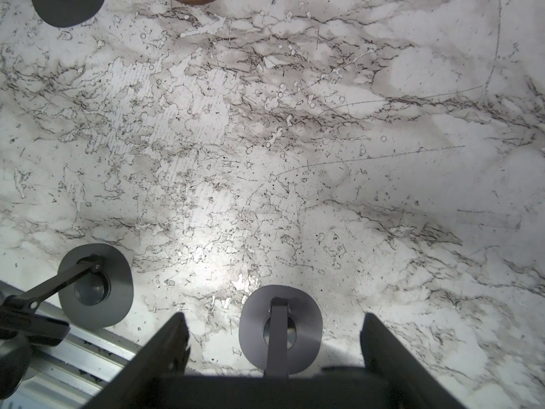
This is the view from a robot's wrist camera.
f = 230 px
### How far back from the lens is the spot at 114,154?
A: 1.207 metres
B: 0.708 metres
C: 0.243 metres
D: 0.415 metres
C

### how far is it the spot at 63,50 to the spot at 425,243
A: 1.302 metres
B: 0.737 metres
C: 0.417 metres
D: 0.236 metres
C

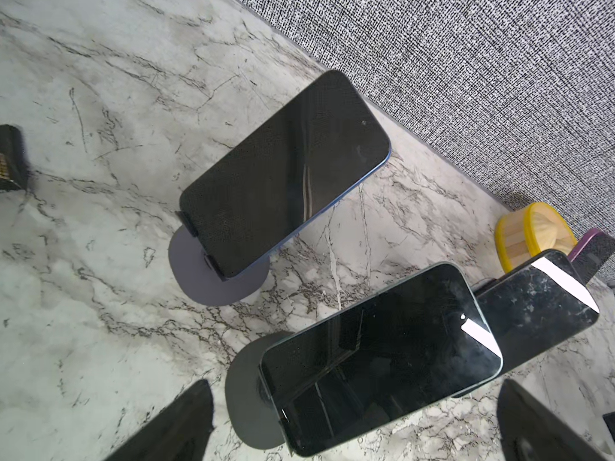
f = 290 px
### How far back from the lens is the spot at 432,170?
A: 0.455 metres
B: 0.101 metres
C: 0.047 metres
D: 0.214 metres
A

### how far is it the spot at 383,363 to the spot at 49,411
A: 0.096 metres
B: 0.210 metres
B

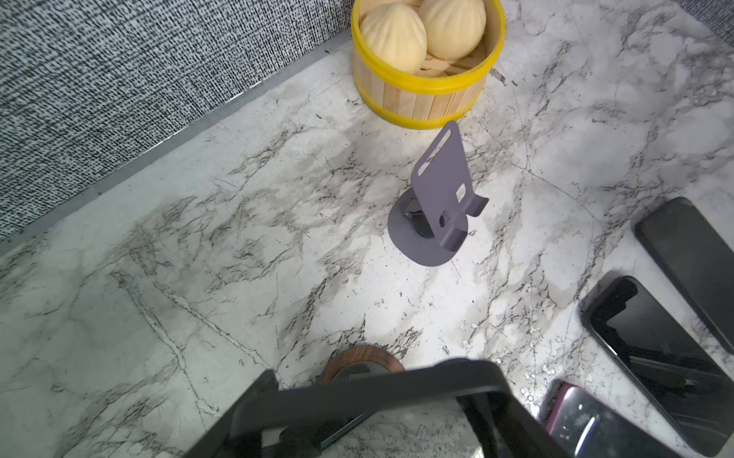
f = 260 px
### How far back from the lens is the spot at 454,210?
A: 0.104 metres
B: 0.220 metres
B

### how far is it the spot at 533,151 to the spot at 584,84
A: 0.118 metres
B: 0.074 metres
A

